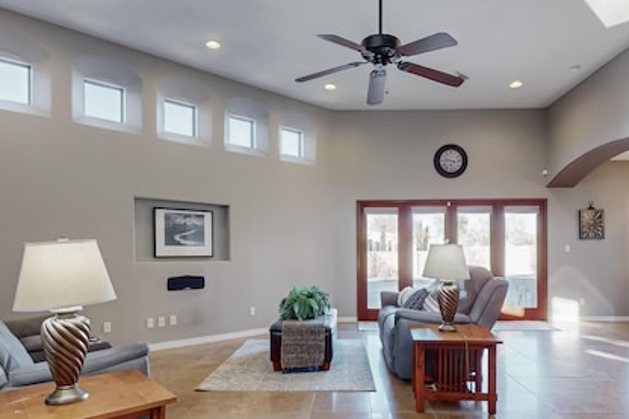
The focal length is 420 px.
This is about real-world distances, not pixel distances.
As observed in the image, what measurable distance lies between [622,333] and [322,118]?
562 centimetres

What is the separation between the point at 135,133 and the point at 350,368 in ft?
12.3

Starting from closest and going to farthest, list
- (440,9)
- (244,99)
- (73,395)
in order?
1. (73,395)
2. (440,9)
3. (244,99)

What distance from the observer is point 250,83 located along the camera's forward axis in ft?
20.7

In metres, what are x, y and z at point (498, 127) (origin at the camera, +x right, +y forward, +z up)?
(3.16, 7.02, 1.38)

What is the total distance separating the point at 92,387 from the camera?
1977 millimetres

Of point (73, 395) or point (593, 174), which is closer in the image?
point (73, 395)

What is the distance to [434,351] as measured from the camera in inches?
133

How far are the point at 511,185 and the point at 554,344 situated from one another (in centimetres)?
291

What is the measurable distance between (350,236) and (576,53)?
4078mm

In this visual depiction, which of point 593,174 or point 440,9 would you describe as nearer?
point 440,9

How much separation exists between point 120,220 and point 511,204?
592cm

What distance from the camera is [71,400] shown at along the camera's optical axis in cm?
179

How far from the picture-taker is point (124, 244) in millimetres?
5123

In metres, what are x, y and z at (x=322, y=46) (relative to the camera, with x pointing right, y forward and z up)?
(0.13, 5.06, 1.86)

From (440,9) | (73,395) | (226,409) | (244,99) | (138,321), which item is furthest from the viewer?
(244,99)

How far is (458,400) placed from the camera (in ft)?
9.59

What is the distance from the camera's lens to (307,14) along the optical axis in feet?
14.5

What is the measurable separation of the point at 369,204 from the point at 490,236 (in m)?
2.17

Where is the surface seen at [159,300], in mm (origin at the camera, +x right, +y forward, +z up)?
(-1894, 5301, -1150)

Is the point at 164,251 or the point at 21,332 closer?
the point at 21,332

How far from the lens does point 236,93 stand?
624cm

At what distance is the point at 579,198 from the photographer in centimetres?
672
